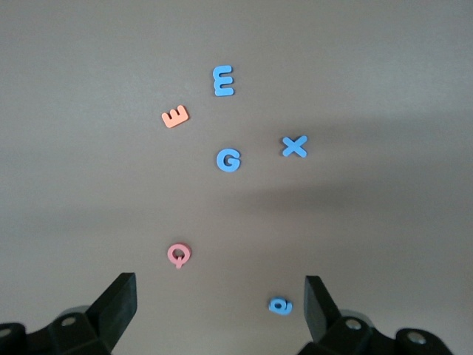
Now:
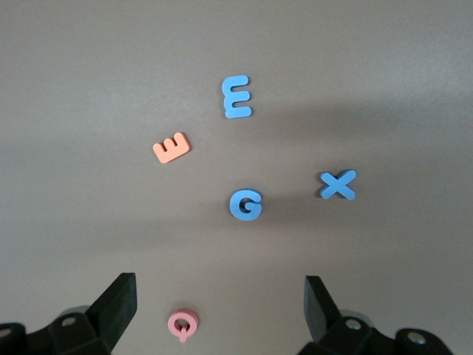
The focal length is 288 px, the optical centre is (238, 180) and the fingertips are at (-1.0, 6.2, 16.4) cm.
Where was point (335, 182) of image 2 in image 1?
[293, 144]
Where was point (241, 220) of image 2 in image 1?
[225, 171]
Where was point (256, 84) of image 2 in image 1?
[238, 72]
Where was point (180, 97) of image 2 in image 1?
[182, 80]
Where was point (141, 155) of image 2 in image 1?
[152, 122]
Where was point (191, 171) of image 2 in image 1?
[188, 134]
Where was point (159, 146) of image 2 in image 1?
[166, 115]
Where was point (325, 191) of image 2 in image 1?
[285, 150]
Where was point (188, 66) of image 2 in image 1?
[188, 58]
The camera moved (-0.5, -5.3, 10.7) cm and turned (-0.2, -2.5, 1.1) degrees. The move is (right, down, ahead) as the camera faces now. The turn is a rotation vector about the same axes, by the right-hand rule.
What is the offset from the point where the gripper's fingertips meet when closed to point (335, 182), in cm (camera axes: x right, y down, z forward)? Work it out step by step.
Same point in image 1: (293, 144)
Lens distortion: small
With the camera's turn undone = (293, 144) rotated by (0.2, 2.5, -1.1) degrees = (305, 141)
Shift in y = 141 − 182 = -41 px
Pixels from centre = 141 − 180 = -39 px
Depth = (focal length × move down − pixels from centre × move ahead) / shift = (288 × (-5.3) − (-39) × 10.7) / (-41) = (-1526.4 − (-417.3)) / (-41) = -1109.1 / (-41) = 27.1 cm
Right of the camera = (x − centre x) × depth / focal length = (335 − 238) × 27.1 / 288 = 9.1 cm
Down from the camera = (y − centre y) × depth / focal length = (182 − 180) × 27.1 / 288 = 0.2 cm
Offset = (right, down, depth) − fingertips = (9.1, 0.2, 27.1) − (-1.0, 6.2, 16.4) = (10.1, -6.0, 10.7) cm
If I closed now, would that point be between the fingertips? no
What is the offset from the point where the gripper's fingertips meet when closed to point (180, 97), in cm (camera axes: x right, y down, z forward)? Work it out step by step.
Same point in image 1: (182, 80)
Lens distortion: small, but there's too little parallax to triangulate reliably
Estimated depth ≈ 26.9 cm
Right of the camera = (x − centre x) × depth / focal length = (180 − 238) × 26.9 / 288 = -5.4 cm
Down from the camera = (y − centre y) × depth / focal length = (97 − 180) × 26.9 / 288 = -7.8 cm
Offset = (right, down, depth) − fingertips = (-5.4, -7.8, 26.9) − (-1.0, 6.2, 16.4) = (-4.4, -14.0, 10.5) cm
If I closed now, would that point be between the fingertips? no
